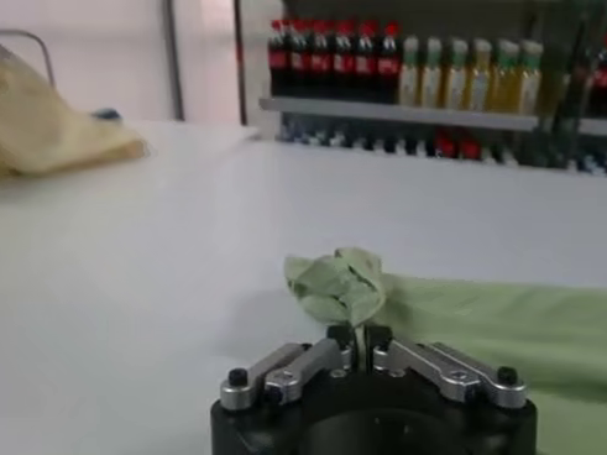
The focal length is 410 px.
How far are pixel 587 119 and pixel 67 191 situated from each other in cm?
129.4

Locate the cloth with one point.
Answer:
(339,287)

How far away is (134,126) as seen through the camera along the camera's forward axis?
67.9 cm

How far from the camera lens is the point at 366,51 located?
1.212 meters

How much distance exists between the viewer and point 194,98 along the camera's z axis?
2.053 meters

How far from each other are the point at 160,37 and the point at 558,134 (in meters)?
1.651

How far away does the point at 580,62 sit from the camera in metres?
0.994

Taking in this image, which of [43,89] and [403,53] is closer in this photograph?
[43,89]

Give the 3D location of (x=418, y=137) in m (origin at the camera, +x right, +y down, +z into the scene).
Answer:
(0.422, -0.328, 1.459)

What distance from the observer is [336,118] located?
4.989 feet

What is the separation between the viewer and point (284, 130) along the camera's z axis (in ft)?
5.073

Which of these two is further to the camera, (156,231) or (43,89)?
(43,89)

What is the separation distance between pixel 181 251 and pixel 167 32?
71.13 inches

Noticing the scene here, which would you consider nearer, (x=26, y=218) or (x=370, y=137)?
(x=26, y=218)

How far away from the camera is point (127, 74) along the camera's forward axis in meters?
1.861

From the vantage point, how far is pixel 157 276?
0.304 m

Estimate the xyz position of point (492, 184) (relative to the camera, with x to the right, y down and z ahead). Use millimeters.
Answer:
(228, -51, 471)

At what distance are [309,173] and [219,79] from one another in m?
1.672
